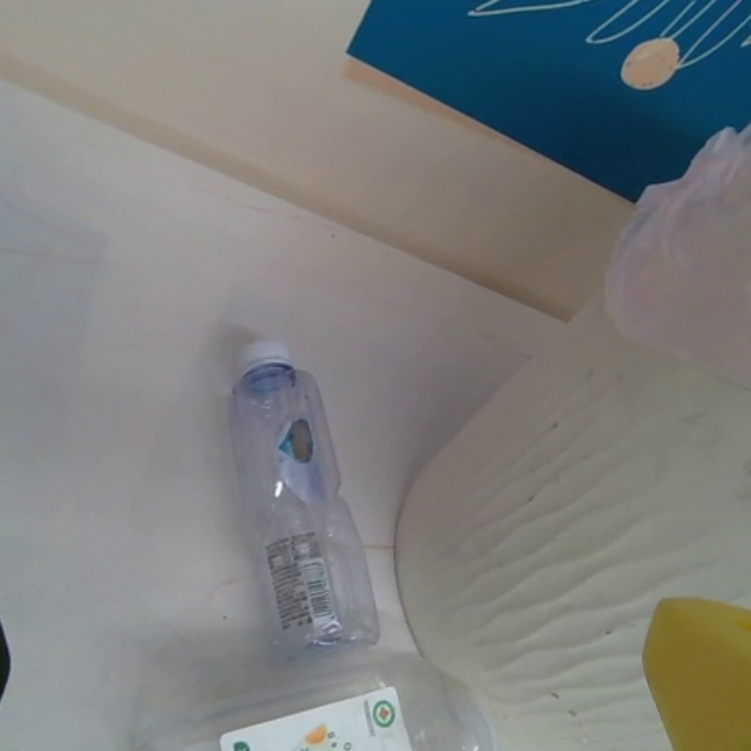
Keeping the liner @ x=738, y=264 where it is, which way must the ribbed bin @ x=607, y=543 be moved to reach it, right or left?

Right.

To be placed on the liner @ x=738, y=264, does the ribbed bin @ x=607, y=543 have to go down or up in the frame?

Up.

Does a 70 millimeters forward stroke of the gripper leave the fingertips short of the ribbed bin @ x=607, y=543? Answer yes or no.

Yes.

